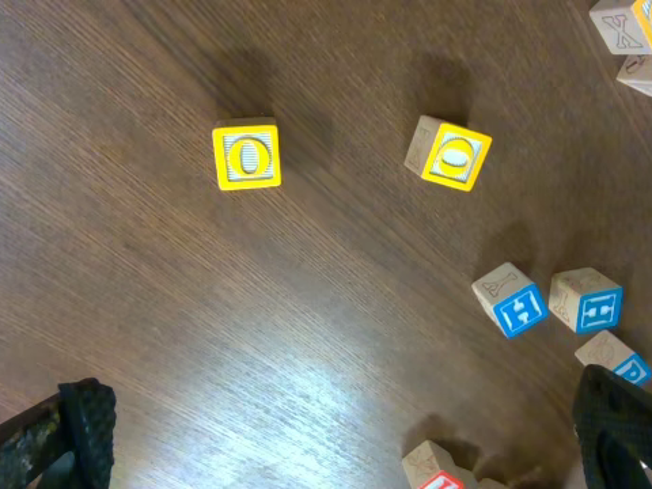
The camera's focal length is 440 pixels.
From the lens, pixel [457, 379] is about 0.328 metres away.
Of pixel [127, 378] and pixel [30, 105], the one sitting further away is pixel [127, 378].
The camera sees pixel [431, 30] at a depth of 0.229 metres.
Pixel [378, 433] has a depth from the camera of 0.339 metres.
Between pixel [457, 379] and pixel [197, 194], the distance is 0.228 metres.
The estimated distance from pixel [378, 433] to pixel [571, 27] is 0.299 metres.
Pixel [197, 194] sits 0.246 metres from the camera.
